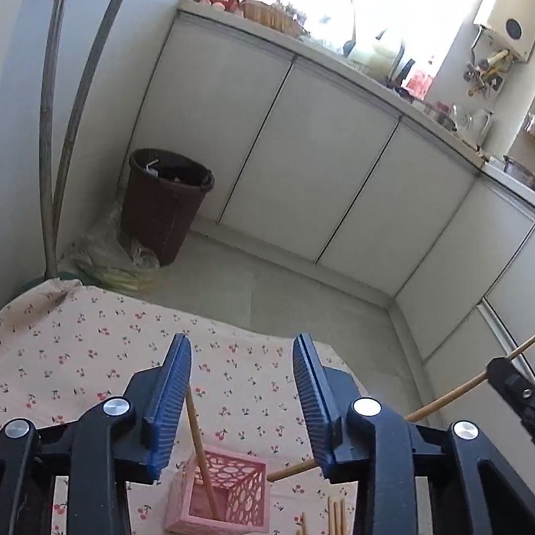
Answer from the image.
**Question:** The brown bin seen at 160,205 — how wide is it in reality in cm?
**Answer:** 21.5 centimeters

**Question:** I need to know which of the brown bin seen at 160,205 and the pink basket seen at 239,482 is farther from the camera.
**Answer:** The brown bin

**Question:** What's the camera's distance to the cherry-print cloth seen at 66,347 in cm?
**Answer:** 39.7 centimeters

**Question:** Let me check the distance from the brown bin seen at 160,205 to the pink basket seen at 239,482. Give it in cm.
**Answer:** 74.0 centimeters

